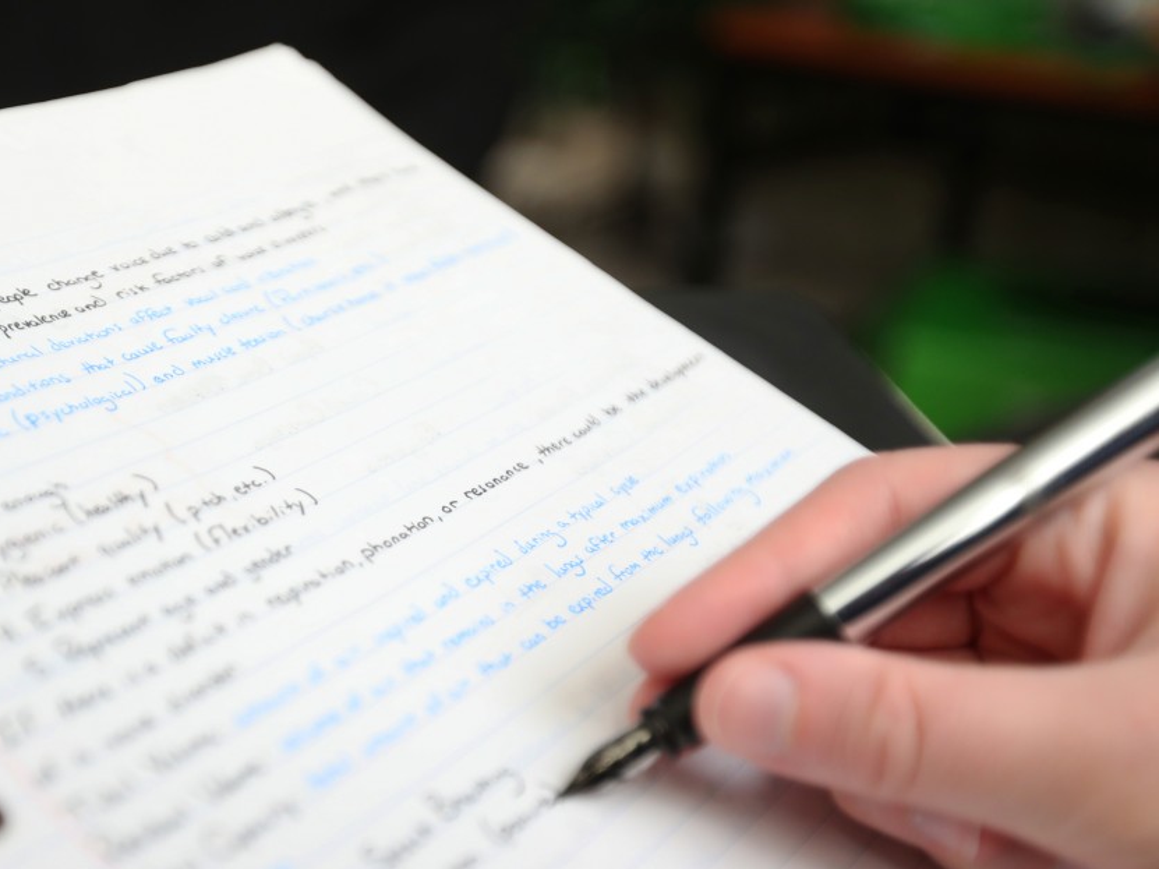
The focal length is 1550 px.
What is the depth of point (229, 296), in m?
0.26
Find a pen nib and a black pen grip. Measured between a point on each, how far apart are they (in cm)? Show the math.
Pen nib: pixel (614, 762), depth ~ 21.6 cm
Black pen grip: pixel (770, 629), depth ~ 21.8 cm
Difference across the image ~ 2.9 cm
Depth difference = 21.8 - 21.6 = 0.2 cm
Distance = sqrt(difference across the image**2 + depth difference**2) = sqrt(2.9**2 + 0.2**2) = 2.9 cm
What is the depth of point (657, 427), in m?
0.27
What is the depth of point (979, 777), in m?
0.20
